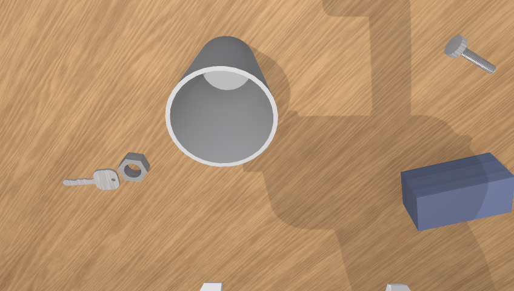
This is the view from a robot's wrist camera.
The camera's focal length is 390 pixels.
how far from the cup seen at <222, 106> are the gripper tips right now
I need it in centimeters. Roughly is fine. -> 25 centimetres
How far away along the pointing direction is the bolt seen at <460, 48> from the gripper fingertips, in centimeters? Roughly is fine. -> 27 centimetres
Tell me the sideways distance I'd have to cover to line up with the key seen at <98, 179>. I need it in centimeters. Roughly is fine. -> 18 centimetres left
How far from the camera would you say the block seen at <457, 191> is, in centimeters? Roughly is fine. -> 38 centimetres
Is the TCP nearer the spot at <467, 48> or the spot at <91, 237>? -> The spot at <467, 48>
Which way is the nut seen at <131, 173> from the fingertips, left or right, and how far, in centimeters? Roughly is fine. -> 15 centimetres left
